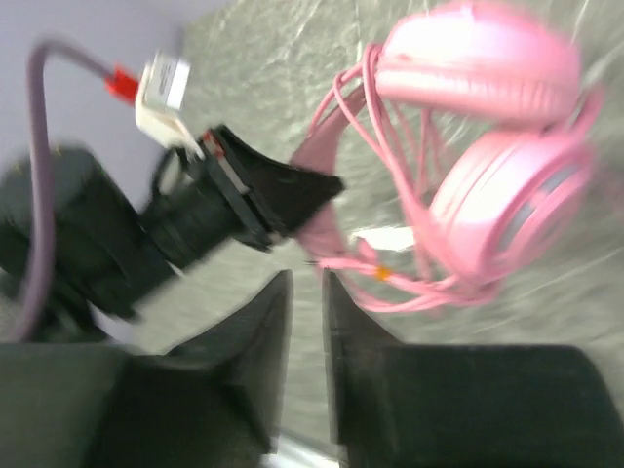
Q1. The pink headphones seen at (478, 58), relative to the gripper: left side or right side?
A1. right

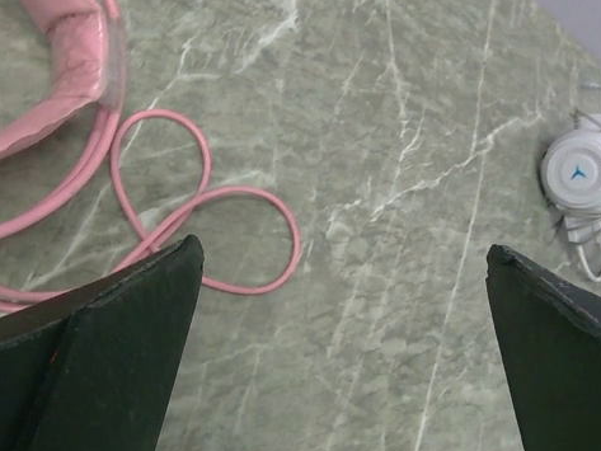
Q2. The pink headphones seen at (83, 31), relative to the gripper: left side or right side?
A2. left

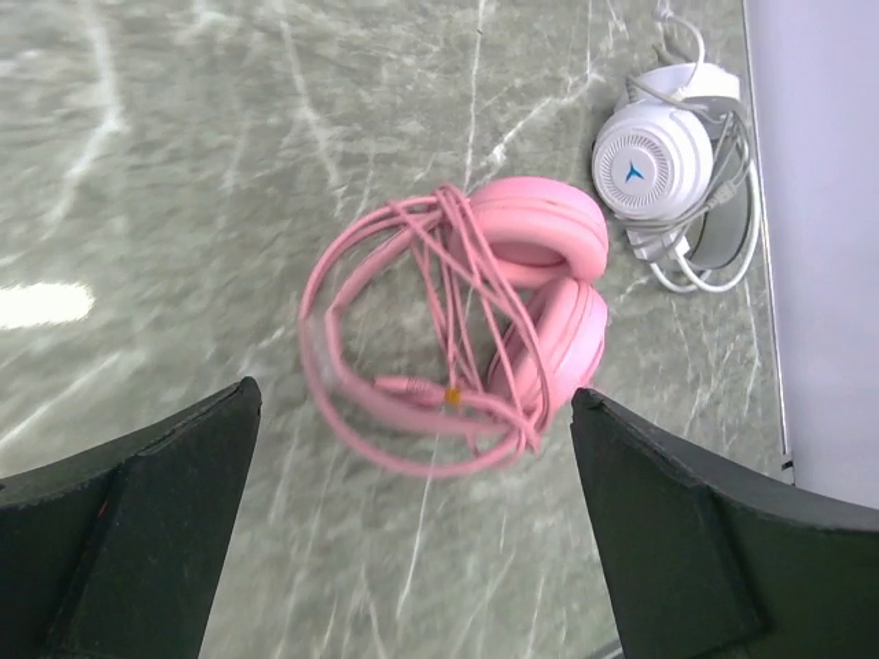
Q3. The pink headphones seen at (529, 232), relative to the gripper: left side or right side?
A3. right

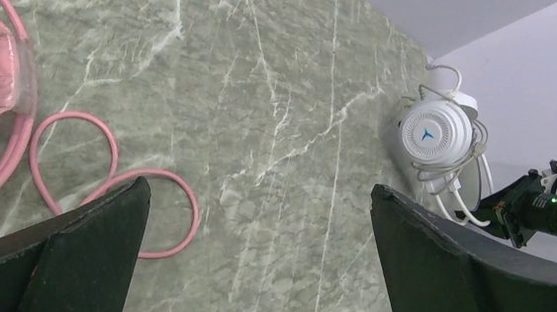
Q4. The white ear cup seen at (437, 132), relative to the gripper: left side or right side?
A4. right

